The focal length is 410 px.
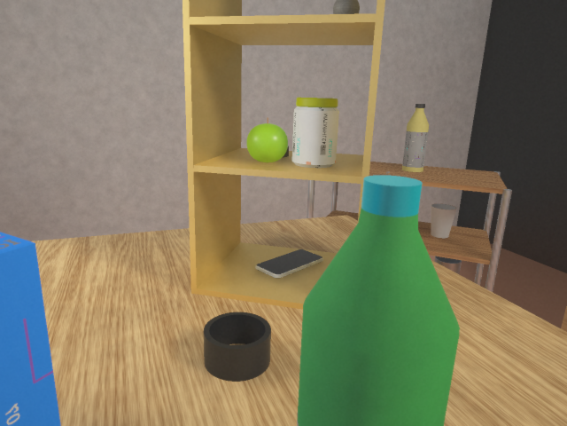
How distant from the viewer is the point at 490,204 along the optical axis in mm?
1434

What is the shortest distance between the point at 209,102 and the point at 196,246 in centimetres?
25.7

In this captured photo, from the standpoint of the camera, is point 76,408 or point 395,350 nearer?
point 395,350

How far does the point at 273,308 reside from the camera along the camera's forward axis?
0.71 m

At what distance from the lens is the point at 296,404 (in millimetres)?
489

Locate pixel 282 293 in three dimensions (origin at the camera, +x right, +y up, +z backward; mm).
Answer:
(-3, -145, -739)

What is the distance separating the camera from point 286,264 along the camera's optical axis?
849 millimetres

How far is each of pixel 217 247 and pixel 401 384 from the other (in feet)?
2.16

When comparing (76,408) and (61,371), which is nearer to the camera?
(76,408)

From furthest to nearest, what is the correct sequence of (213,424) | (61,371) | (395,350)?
1. (61,371)
2. (213,424)
3. (395,350)

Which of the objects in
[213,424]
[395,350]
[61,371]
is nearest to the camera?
[395,350]

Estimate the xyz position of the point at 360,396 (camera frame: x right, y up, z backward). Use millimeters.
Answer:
(39, -93, -209)

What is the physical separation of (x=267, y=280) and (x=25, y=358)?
1.951 ft

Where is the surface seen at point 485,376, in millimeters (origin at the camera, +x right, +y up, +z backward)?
(270, -219, -554)

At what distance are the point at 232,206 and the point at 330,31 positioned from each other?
41.4cm

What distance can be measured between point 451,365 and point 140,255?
0.81 meters

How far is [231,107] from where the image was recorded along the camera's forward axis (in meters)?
0.84

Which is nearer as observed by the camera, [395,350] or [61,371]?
[395,350]

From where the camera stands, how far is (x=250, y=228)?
3.697 feet

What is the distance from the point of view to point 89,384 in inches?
19.86

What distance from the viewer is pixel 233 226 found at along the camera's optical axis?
36.29 inches

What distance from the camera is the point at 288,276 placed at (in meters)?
0.81

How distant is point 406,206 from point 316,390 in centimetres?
11.2
